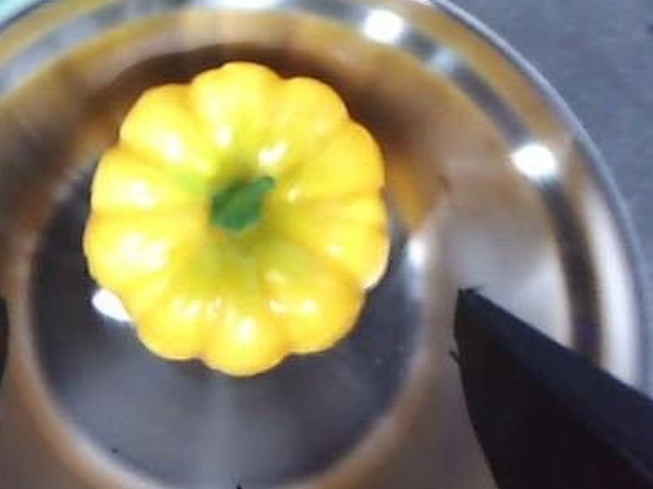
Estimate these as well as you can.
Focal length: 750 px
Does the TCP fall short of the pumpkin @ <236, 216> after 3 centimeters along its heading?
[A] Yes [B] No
[A] Yes
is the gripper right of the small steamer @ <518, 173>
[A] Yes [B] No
[B] No
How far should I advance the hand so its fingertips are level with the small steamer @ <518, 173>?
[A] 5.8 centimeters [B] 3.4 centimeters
[B] 3.4 centimeters
